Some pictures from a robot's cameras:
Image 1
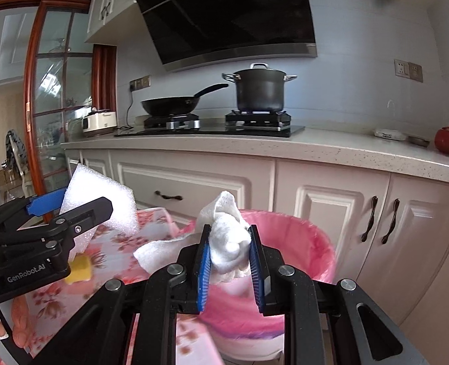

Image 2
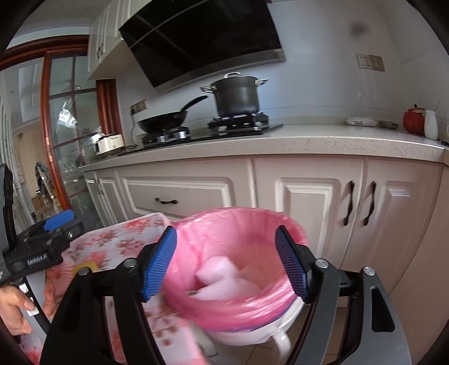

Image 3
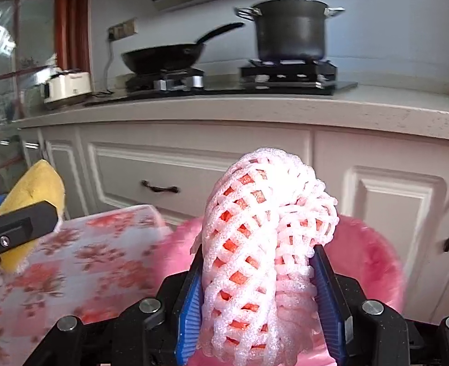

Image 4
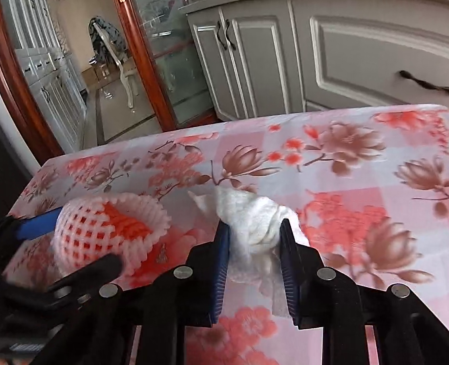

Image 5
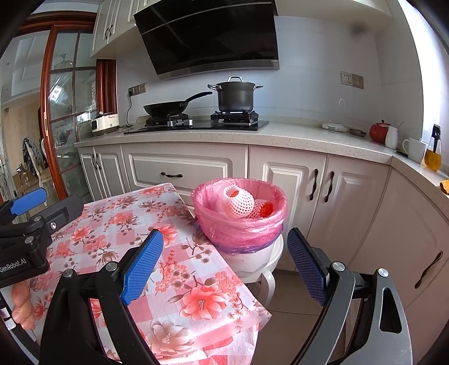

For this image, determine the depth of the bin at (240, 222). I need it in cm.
35.0 centimetres, roughly.
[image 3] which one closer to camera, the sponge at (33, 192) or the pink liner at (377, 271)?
It looks like the sponge is nearer.
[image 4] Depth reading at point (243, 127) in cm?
About 32.5 centimetres from the camera.
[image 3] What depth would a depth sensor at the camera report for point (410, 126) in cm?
Around 32.8 centimetres.
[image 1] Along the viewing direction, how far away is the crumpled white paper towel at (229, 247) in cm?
About 10.4 centimetres.
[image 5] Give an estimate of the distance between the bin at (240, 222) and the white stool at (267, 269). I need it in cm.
Somewhere around 26.6 centimetres.
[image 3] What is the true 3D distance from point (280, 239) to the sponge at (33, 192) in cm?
14.2 centimetres
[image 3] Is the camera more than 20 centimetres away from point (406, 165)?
yes
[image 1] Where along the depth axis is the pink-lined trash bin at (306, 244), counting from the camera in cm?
Around 33.9 centimetres.
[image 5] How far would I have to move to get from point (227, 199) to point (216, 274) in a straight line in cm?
Approximately 18.9 centimetres.
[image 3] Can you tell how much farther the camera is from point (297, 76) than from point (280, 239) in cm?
Something like 51.1 centimetres.
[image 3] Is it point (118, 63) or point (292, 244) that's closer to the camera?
Point (292, 244), it seems.
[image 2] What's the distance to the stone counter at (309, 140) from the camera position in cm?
I'd estimate 33.8 centimetres.
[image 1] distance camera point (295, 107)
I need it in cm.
93.7 centimetres or so.
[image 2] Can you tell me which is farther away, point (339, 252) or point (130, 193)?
Farther: point (130, 193)
